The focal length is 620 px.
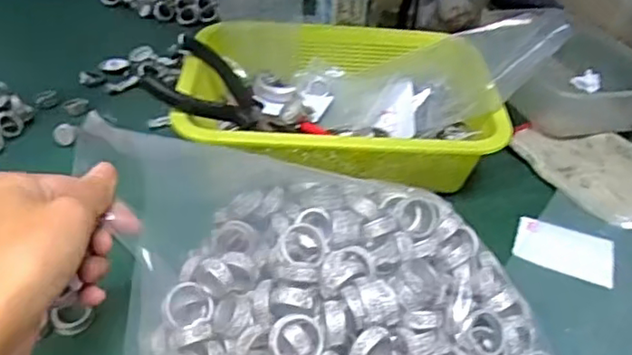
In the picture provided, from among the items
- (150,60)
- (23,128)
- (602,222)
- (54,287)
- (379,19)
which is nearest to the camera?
(54,287)

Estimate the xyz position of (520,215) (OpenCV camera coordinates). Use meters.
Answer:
(0.172, 0.032, 0.520)

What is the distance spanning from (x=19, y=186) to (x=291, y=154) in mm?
270

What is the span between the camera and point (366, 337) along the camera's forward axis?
30.7 centimetres

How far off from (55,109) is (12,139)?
53mm

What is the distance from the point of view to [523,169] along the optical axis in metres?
0.56

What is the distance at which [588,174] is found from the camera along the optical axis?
0.55 meters

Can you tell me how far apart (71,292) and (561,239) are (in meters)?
0.37

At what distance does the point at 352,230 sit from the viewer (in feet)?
1.16

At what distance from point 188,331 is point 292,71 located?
0.35m

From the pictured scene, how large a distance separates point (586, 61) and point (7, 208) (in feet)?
2.15

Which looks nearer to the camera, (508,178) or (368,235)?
(368,235)

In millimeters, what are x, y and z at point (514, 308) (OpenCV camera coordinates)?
(124, 82, 385)

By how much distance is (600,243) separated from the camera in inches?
19.41

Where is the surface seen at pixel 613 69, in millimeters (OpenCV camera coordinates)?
(336, -122, 698)

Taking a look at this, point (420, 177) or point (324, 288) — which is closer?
point (324, 288)

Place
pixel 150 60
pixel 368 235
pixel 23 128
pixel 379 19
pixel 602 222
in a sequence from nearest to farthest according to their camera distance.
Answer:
pixel 368 235 < pixel 602 222 < pixel 23 128 < pixel 150 60 < pixel 379 19

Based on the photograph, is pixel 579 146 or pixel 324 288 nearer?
pixel 324 288

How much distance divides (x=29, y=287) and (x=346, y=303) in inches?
5.81

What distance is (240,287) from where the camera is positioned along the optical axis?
33.6cm

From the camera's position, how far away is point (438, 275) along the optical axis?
36.1cm

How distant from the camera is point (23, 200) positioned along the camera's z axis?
272mm

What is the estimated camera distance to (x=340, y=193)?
0.38 metres
